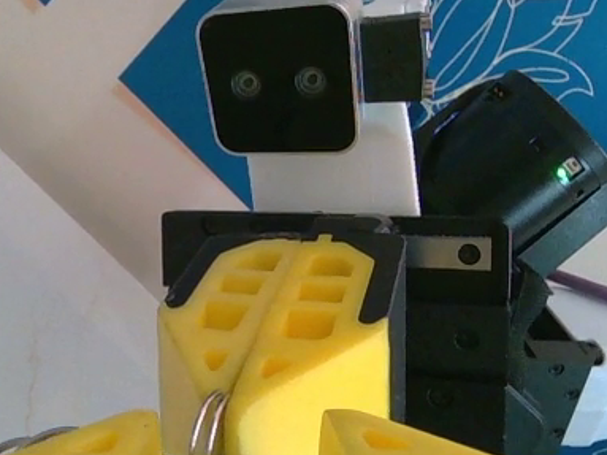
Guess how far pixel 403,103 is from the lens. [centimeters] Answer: 17.9 centimeters
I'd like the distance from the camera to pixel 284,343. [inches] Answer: 4.8 inches
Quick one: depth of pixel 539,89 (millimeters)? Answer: 238 millimeters
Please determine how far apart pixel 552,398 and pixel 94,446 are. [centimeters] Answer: 24.8 centimeters
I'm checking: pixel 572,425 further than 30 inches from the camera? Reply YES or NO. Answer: NO
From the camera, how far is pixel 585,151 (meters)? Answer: 0.233 meters
